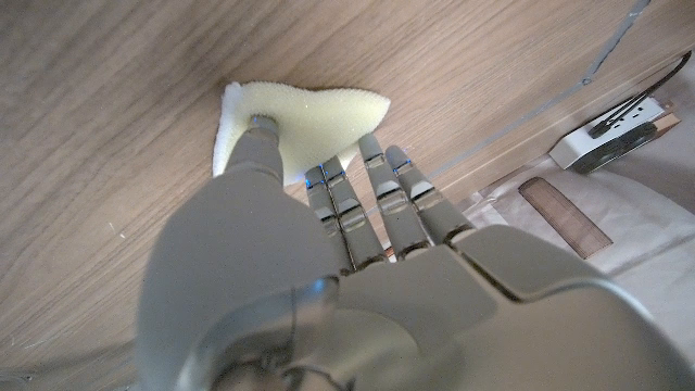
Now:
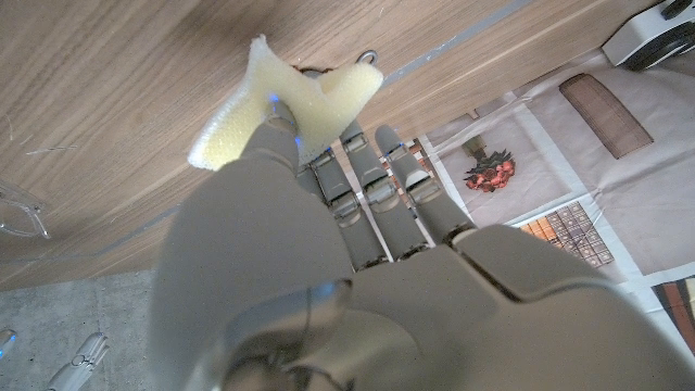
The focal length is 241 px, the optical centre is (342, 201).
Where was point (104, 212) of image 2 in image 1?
[98, 354]
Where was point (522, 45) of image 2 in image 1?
[470, 173]
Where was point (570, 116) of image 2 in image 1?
[533, 216]
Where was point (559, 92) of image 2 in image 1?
[519, 194]
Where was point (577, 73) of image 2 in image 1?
[532, 176]
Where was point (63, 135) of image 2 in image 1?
[62, 324]
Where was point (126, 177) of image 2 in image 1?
[118, 330]
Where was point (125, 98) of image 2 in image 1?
[117, 293]
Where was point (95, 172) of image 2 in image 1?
[89, 335]
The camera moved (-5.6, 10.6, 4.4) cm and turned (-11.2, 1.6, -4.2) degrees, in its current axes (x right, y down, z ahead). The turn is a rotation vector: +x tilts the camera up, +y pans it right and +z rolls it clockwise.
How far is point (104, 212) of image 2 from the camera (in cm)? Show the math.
In image 1: (98, 354)
Lens distortion: small, but non-square pixels can throw off triangulation
Depth by eye ≈ 38.2 cm
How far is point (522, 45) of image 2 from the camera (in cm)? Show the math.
In image 1: (470, 173)
Lens distortion: small, but non-square pixels can throw off triangulation
Depth by eye ≈ 36.1 cm
